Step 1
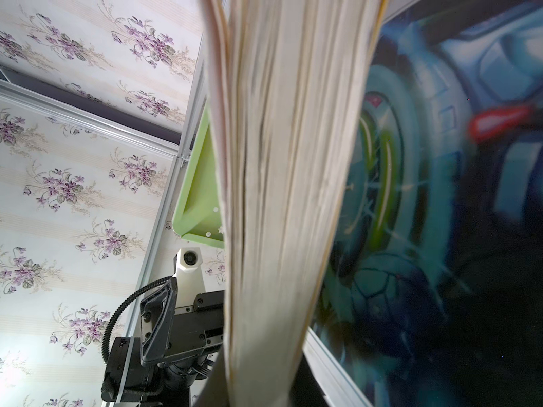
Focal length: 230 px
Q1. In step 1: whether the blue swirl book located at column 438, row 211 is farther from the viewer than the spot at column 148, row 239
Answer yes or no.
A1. no

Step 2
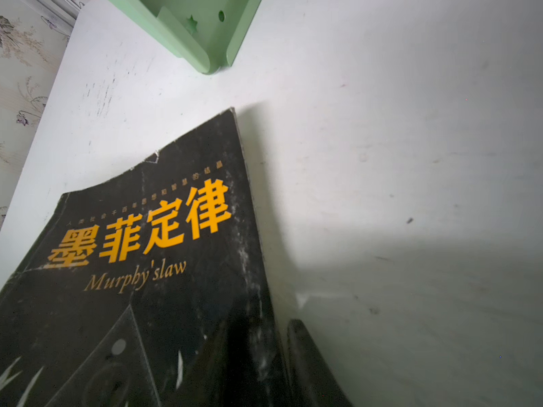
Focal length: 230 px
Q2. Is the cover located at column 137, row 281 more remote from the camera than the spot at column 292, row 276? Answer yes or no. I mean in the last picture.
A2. yes

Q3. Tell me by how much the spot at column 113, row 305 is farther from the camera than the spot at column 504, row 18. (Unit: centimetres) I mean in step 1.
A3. 58.2 cm

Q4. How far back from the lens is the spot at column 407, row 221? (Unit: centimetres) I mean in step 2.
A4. 8.8 cm

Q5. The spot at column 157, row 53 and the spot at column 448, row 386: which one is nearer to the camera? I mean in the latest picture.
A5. the spot at column 448, row 386

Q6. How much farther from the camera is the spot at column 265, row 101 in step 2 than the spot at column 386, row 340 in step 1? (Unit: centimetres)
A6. 4.8 cm

